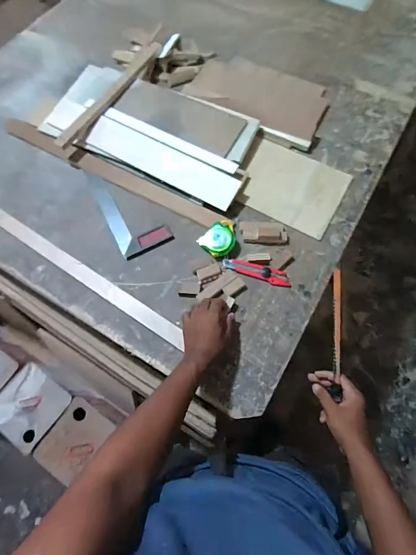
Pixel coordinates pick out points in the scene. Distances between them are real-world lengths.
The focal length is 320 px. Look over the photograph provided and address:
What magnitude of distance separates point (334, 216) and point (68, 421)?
1.146m

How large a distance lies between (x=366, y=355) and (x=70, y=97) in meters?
1.572

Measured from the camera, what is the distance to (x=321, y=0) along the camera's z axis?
116.4cm

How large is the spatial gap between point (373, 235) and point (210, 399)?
4.826 feet

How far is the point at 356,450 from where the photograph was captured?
495 millimetres

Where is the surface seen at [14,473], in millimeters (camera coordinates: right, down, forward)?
(-844, 855, 1374)

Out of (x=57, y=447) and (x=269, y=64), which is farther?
(x=57, y=447)

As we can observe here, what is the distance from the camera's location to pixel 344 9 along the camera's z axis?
3.740ft

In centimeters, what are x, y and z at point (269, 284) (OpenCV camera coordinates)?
(13.8, 1.4, 70.3)

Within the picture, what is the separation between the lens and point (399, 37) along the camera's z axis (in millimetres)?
1040

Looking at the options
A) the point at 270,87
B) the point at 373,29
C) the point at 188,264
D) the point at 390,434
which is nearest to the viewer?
the point at 188,264

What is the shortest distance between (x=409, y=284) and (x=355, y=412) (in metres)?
1.354

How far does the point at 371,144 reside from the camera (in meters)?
0.872

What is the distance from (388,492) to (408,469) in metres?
1.211

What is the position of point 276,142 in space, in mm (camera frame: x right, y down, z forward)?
(184, -364, 851)

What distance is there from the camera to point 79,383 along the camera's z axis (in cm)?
133.6

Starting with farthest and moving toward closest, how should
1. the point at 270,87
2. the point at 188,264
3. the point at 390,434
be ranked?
1. the point at 390,434
2. the point at 270,87
3. the point at 188,264

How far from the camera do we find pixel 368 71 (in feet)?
3.294

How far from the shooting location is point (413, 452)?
1387 mm

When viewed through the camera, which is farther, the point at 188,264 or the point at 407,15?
the point at 407,15

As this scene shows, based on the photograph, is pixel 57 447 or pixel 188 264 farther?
pixel 57 447

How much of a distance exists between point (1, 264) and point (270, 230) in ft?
2.126

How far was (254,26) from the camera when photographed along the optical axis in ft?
3.373
